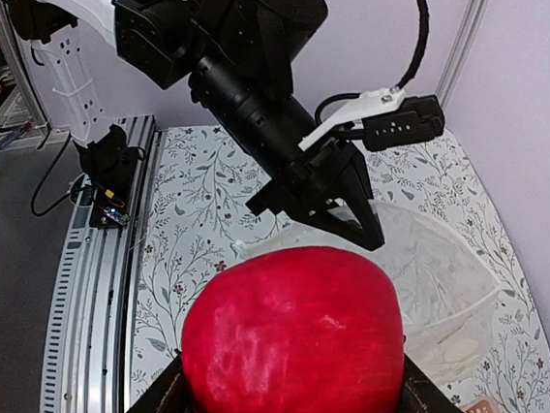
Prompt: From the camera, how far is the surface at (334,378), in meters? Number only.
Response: 0.061

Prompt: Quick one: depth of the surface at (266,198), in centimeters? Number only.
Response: 23.0

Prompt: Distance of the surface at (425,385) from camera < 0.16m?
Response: yes

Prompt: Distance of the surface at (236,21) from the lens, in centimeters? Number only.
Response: 18.2

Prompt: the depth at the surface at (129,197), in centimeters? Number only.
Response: 58.7

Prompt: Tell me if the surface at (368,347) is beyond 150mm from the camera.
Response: no

